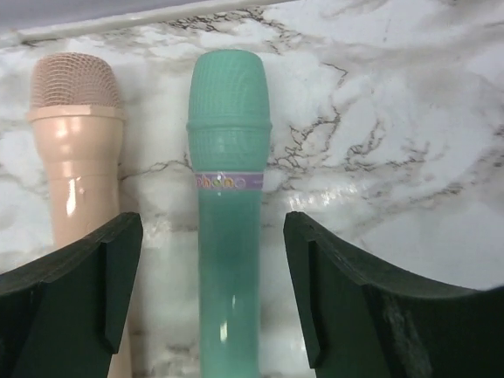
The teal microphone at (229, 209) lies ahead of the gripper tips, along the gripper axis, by 15mm.
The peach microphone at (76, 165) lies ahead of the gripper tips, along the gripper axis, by 32mm.
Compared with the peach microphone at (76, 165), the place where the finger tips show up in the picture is lower.
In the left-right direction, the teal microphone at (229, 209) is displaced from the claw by 7mm to the right.
